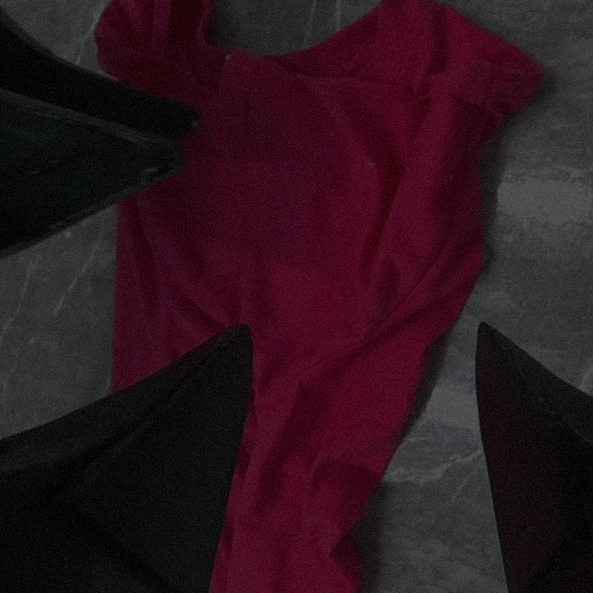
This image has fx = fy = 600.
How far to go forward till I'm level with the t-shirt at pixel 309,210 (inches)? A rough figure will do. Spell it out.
five inches
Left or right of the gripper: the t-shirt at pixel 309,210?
left
